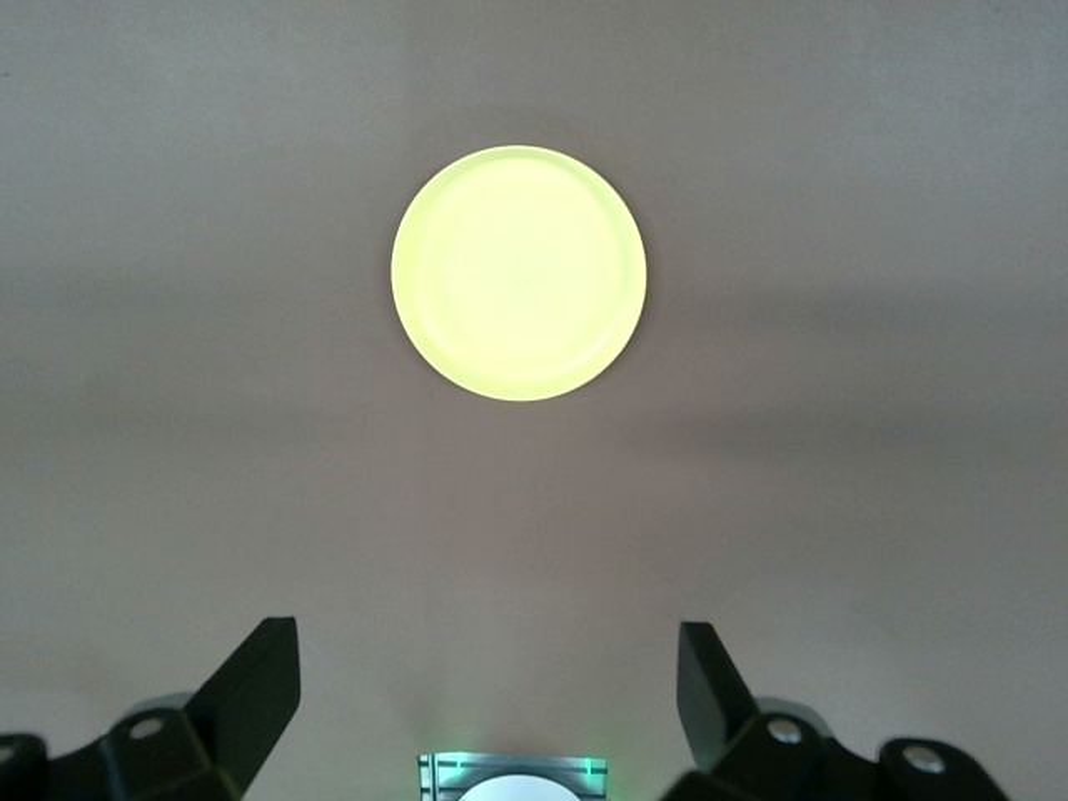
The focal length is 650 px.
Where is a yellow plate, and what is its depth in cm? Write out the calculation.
Pixel: (518, 249)
Edge pixels: (518, 146), (518, 399)
Size in the image = 399 − 146 = 253 px
True size ≈ 18.5 cm
Depth = focal length × true size / size in the image = 650 × 18.5 / 253 = 47.5 cm
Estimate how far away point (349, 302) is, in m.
0.493
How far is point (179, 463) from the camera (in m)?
0.546
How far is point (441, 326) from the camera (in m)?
0.495
